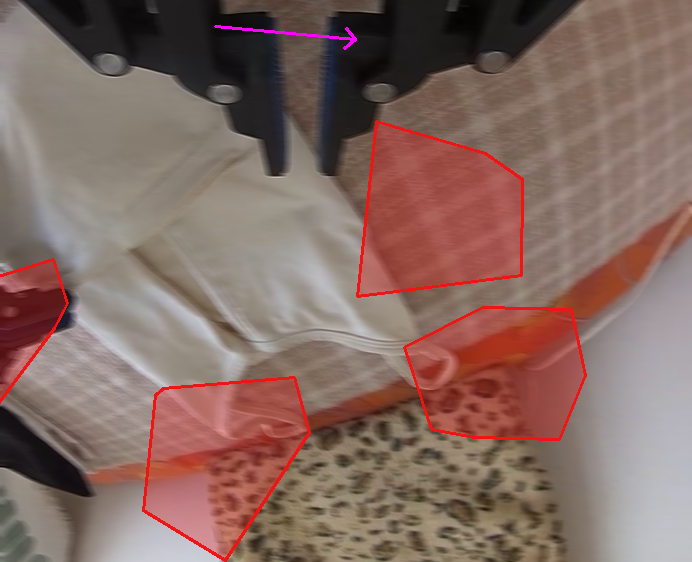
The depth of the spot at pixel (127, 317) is 211 mm.
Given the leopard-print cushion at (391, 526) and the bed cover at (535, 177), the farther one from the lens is the leopard-print cushion.
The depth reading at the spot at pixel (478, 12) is 54 mm.
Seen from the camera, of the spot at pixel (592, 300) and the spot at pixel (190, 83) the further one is the spot at pixel (592, 300).
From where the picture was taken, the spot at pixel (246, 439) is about 376 mm away.
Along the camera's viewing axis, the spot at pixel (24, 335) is 148 mm out.
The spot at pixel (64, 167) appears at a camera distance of 135 mm.
